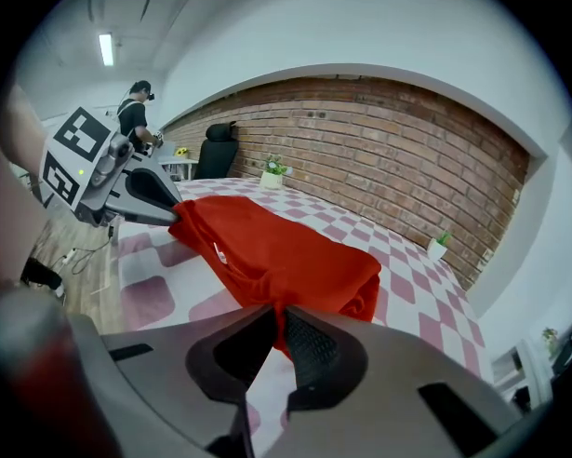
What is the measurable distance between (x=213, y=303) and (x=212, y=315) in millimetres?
15

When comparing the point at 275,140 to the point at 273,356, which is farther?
the point at 275,140

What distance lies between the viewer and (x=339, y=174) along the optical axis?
0.676 meters

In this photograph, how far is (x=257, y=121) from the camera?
0.877 meters

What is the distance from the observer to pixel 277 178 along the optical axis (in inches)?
28.08

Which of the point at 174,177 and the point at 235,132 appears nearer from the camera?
the point at 235,132

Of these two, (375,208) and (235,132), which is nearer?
(375,208)

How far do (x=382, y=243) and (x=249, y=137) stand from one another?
108.9cm

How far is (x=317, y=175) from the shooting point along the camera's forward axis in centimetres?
74.4

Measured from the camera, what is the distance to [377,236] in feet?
1.517

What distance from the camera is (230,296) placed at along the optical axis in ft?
0.509

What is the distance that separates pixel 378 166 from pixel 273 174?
0.501 meters

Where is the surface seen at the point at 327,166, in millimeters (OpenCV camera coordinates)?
(219, -330, 697)

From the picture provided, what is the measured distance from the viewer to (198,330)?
0.056 meters

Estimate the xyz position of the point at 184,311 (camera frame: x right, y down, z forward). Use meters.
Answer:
(-0.114, 0.091, 0.122)

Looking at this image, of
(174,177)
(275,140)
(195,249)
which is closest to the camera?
(195,249)

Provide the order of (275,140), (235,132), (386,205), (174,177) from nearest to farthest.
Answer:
(386,205) < (275,140) < (235,132) < (174,177)

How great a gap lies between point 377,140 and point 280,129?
1.853 ft

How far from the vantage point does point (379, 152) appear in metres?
0.538

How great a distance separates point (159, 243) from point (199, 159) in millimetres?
1288

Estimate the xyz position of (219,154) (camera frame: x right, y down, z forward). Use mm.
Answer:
(-533, -611, 1004)

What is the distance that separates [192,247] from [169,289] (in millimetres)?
86

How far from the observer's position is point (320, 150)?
2.284ft
